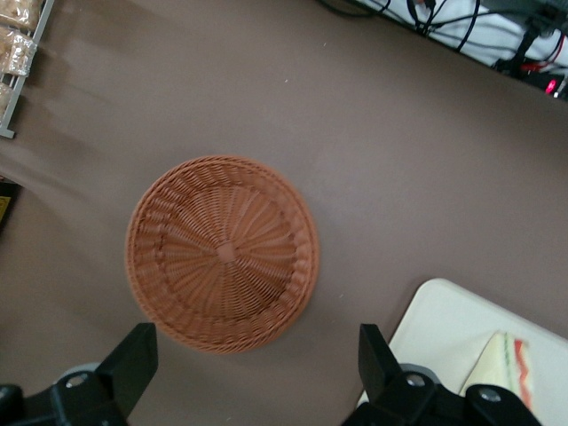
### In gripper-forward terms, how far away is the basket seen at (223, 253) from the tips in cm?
38.1 centimeters

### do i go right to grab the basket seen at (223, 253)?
No

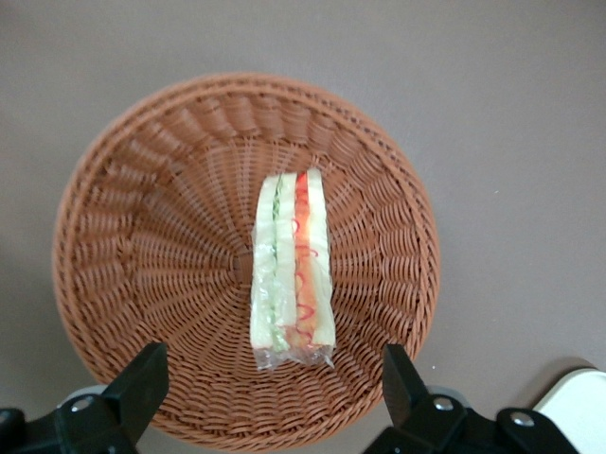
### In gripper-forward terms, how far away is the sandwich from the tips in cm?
9.2 centimeters

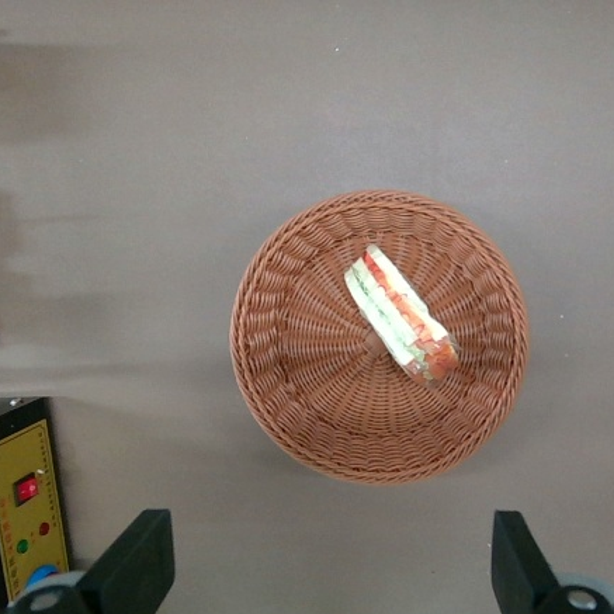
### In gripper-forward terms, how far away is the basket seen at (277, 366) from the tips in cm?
41.7 centimeters

